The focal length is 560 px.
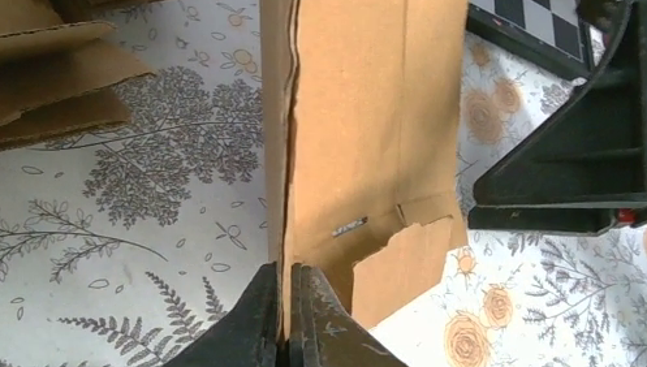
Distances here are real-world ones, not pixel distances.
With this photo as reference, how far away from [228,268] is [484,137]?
233 mm

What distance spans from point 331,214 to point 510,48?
0.932ft

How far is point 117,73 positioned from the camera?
226 millimetres

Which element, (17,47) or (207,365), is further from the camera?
(17,47)

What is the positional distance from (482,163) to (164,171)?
0.775 ft

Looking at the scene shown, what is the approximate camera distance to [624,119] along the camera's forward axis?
11.01 inches

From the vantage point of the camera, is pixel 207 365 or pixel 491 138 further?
pixel 491 138

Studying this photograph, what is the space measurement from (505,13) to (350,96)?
258mm

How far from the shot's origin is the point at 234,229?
291 mm

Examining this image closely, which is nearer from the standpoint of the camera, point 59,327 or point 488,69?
point 59,327

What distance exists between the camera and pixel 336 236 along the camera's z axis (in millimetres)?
262

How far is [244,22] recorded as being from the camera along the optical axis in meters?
0.336

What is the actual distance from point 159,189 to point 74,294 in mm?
65

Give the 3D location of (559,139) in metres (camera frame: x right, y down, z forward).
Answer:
(0.118, -0.022, 0.285)

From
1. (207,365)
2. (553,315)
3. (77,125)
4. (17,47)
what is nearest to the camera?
(207,365)

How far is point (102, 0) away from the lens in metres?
0.264

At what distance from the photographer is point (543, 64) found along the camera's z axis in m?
0.480

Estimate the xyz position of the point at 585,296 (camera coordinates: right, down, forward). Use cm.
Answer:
(19.9, 8.6, 43.0)

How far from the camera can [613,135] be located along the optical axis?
280mm

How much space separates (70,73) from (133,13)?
9.0 cm

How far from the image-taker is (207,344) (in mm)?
88

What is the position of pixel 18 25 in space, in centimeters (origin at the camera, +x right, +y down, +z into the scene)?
(-12.6, -6.6, 22.9)

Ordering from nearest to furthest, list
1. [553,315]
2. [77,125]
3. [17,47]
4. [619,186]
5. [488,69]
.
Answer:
[17,47] → [77,125] → [619,186] → [553,315] → [488,69]
